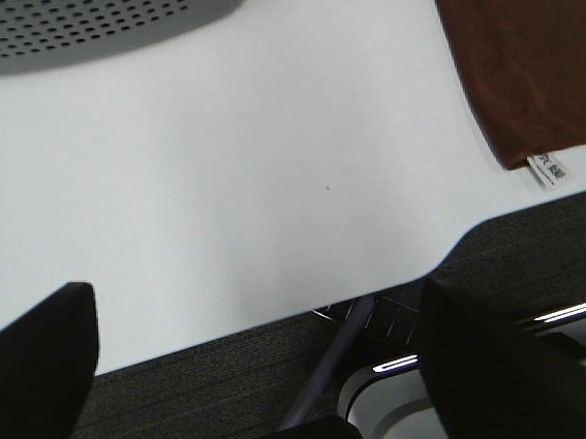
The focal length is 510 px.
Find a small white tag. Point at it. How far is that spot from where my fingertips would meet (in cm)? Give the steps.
Where the fingertips would meet: at (256, 317), depth ~ 12.1 cm
Small white tag: at (551, 171), depth ~ 34.7 cm
Forward = object depth - fingertip depth = 34.7 - 12.1 = 22.6 cm
Right of the fingertips ~ 19.9 cm
Down from the fingertips ~ -3.9 cm
Straight-line distance = sqrt(forward**2 + right**2 + down**2) = sqrt(22.6**2 + 19.9**2 + (-3.9)**2) = 30.4 cm
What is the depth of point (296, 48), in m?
0.377
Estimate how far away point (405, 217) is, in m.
0.347
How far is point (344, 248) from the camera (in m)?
0.345
